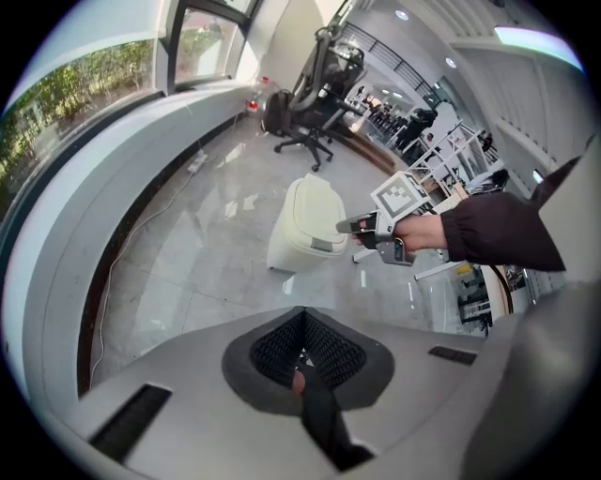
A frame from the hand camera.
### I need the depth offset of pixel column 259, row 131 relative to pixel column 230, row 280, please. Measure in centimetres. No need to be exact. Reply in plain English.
Pixel column 259, row 131 is 60 cm farther back.

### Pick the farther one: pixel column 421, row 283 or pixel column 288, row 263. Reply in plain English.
Pixel column 421, row 283 is deeper.

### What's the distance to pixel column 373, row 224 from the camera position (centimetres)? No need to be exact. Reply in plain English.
Maybe 25 cm.

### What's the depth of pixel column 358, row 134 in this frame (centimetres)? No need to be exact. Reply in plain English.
The camera is 202 cm from pixel column 358, row 134.

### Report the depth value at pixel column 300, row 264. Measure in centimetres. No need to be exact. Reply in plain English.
About 51 cm from the camera.

